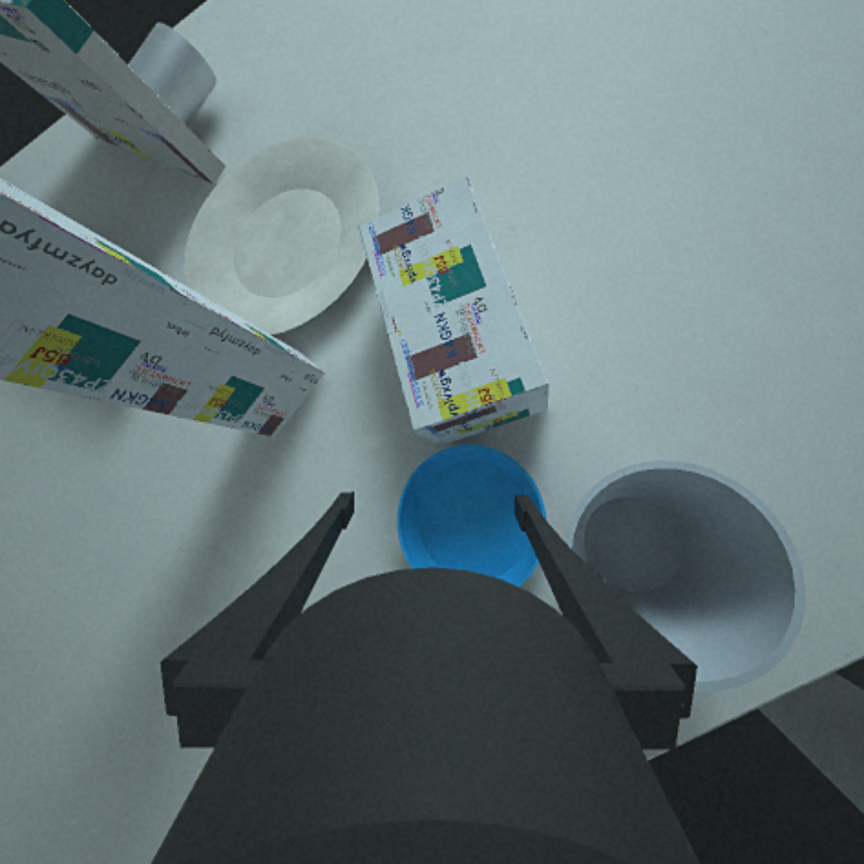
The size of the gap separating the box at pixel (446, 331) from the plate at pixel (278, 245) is 0.6 in.
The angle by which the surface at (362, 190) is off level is 17 degrees.
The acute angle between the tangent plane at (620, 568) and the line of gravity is 90 degrees.
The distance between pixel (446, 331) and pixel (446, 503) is 4.2 in.
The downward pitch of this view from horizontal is 72 degrees.
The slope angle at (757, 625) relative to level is 81 degrees.
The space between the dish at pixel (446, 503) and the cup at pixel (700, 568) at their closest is 0.6 in.
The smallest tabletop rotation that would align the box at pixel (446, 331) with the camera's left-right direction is 74 degrees.
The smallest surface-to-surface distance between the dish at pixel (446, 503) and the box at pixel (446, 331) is 0.2 in.
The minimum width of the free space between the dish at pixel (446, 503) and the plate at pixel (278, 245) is 5.4 in.
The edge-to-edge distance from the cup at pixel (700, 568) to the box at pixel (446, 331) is 2.0 in.
